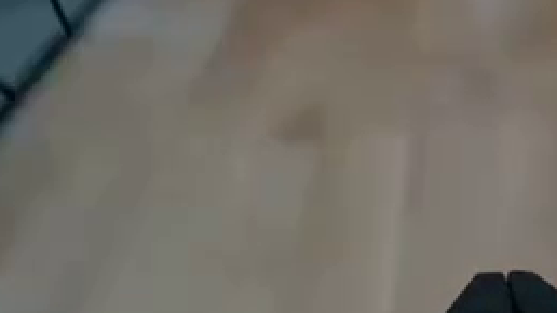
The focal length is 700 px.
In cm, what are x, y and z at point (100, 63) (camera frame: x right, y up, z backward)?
(-10.7, 5.7, -47.2)

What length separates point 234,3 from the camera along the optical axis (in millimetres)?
488

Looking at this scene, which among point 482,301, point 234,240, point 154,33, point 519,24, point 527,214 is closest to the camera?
point 482,301

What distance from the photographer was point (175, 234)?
1.007 feet

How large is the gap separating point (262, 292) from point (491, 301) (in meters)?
0.177

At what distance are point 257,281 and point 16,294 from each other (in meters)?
0.107

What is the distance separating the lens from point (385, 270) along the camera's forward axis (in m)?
0.246

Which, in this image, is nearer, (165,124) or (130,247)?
(130,247)

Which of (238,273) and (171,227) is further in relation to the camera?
(171,227)

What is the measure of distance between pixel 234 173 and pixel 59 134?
13.0cm

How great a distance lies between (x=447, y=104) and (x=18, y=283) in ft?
0.651

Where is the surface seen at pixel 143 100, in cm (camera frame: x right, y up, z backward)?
(-7.2, 3.1, -41.6)

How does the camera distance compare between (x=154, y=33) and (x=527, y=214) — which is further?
(x=154, y=33)

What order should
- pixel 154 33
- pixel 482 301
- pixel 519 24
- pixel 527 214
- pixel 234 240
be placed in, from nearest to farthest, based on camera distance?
1. pixel 482 301
2. pixel 527 214
3. pixel 234 240
4. pixel 519 24
5. pixel 154 33

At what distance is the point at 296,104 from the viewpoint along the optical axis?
359mm

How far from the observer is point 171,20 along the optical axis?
1.628ft

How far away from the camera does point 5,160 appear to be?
407mm

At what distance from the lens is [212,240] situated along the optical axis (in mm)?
294

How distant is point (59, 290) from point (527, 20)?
25.4cm

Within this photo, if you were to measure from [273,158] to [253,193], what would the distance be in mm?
24

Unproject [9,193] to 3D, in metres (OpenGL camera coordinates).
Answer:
(-0.128, -0.019, -0.379)

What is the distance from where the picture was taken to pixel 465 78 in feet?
1.073

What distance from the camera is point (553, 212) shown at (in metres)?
0.239
